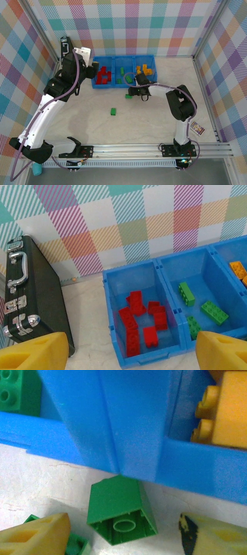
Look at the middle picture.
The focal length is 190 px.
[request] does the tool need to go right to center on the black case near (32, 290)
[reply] nope
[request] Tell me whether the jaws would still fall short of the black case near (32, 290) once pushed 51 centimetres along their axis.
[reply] nope
